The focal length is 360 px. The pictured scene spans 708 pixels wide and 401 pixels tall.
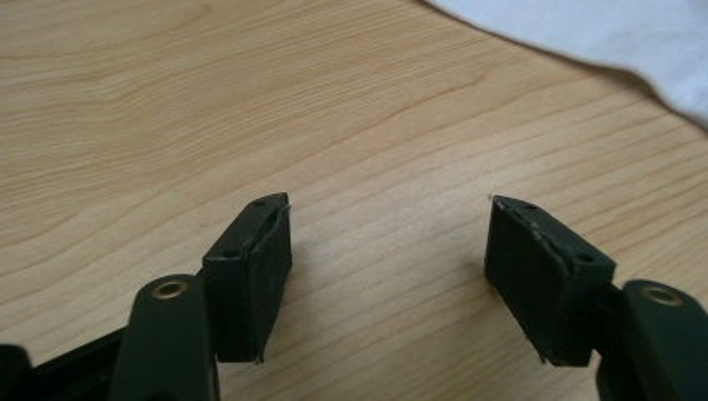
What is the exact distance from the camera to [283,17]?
0.17 m

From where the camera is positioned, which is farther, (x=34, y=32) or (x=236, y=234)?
(x=34, y=32)

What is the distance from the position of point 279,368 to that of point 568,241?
2.92 inches

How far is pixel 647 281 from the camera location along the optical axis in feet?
0.21

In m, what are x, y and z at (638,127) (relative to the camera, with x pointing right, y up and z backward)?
(0.108, 0.028, -0.136)

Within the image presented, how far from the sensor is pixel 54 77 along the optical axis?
0.482 feet

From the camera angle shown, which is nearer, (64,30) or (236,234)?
(236,234)

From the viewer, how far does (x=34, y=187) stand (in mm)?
120

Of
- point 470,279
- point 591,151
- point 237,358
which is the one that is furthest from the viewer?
point 591,151

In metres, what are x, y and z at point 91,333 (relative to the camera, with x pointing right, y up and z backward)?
(-0.071, -0.036, -0.097)

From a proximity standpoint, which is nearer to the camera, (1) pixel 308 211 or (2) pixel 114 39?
(1) pixel 308 211

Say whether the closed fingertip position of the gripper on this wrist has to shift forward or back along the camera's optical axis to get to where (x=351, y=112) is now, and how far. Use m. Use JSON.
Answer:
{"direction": "forward", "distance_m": 0.025}

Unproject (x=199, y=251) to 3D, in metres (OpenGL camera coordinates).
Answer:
(-0.047, -0.015, -0.110)

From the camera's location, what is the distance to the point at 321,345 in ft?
0.32

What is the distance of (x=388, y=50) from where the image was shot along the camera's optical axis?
157 millimetres

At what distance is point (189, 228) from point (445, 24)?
5.55 inches

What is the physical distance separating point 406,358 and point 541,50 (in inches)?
5.60

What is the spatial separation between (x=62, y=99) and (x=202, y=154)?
66 mm

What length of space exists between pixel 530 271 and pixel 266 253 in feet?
0.18

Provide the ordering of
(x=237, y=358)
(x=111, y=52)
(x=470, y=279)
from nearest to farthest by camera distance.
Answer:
(x=237, y=358) → (x=470, y=279) → (x=111, y=52)

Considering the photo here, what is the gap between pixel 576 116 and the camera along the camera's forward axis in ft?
0.46

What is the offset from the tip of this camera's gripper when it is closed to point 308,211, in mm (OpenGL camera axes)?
(-24, 4, -3)

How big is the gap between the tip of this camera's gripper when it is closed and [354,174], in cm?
2.2

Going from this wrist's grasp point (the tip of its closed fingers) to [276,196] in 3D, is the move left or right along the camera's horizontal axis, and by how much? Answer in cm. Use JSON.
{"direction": "left", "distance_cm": 2.9}

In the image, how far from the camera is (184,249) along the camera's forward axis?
110 millimetres

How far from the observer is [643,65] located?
0.14 metres
